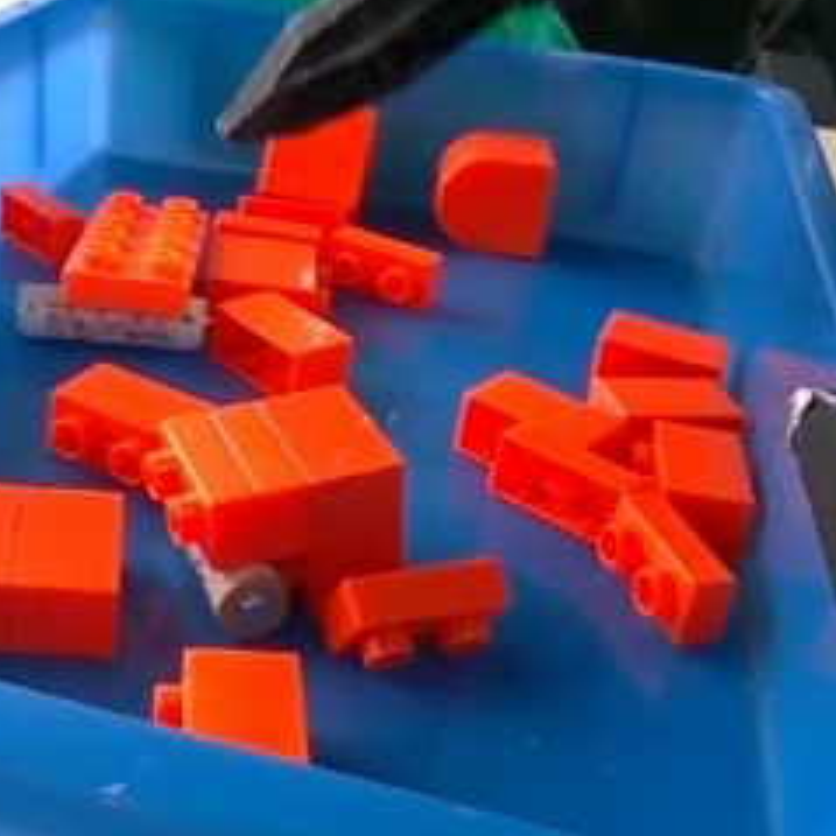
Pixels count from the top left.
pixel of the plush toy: can't see any plush toy
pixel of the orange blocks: (285,480)
